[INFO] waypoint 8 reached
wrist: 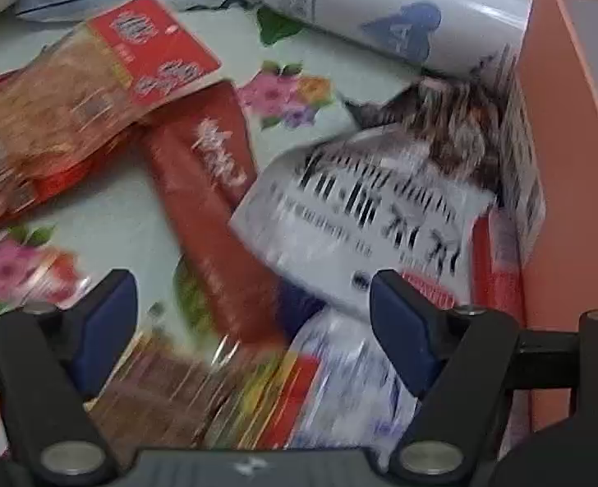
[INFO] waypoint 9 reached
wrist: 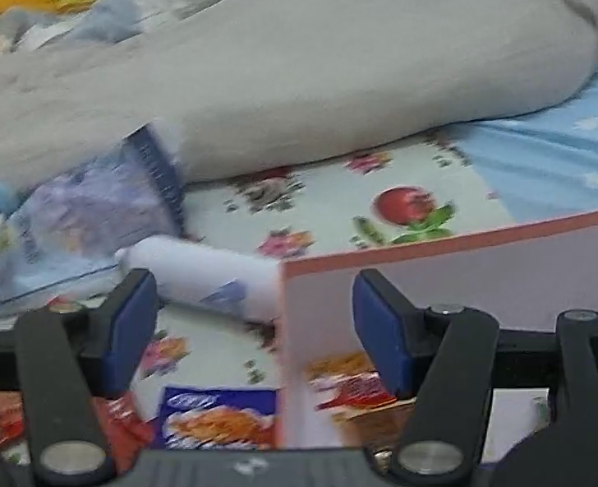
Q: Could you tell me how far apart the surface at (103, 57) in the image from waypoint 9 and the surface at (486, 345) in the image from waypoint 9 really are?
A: 38.9 in
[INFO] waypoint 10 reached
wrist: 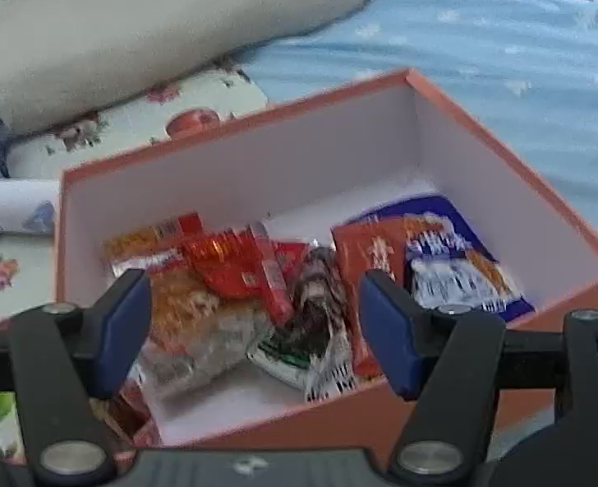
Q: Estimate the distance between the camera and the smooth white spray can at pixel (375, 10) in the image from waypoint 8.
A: 13.3 in
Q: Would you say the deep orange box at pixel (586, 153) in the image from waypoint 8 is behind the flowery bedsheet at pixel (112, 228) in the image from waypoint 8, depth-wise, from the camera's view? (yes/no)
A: No
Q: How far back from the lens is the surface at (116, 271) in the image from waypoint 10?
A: 21.8 in
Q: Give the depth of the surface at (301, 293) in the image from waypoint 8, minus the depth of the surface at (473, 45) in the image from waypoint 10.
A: -21.4 in
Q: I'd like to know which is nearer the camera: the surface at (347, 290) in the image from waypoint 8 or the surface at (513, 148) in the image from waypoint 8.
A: The surface at (347, 290) in the image from waypoint 8
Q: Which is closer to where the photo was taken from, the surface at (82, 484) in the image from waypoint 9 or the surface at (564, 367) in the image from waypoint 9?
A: The surface at (82, 484) in the image from waypoint 9
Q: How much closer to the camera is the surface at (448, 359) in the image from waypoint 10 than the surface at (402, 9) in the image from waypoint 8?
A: 9.7 in
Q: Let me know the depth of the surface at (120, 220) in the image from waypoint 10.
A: 21.9 in
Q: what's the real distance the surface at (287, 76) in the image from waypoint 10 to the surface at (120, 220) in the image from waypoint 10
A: 13.5 in
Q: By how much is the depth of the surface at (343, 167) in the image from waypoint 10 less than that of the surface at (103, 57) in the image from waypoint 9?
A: 14.2 in
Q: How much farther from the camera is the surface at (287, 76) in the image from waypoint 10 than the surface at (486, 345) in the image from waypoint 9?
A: 27.6 in
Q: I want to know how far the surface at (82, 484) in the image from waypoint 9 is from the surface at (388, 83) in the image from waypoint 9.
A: 29.0 in
